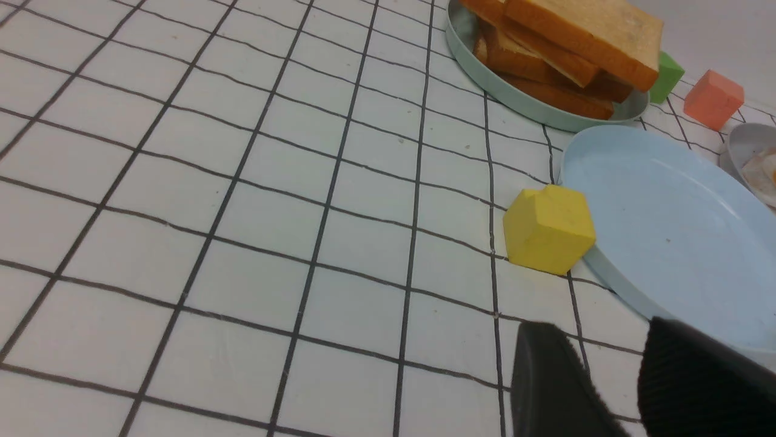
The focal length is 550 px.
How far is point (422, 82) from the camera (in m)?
0.40
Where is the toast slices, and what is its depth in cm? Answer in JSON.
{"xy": [581, 37], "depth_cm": 37.7}
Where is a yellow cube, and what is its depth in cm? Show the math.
Position in the image: (548, 230)
Opposite edges: (505, 238), (593, 224)
Size in the image = √((593 - 505)² + (238 - 224)²) = 89 px
True size ≈ 4.7 cm
Depth = focal length · true size / size in the image = 550 · 4.7 / 89 = 29.0 cm
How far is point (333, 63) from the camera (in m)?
0.38
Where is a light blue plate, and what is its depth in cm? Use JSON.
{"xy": [666, 213], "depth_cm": 38.6}
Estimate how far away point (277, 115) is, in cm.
32.2
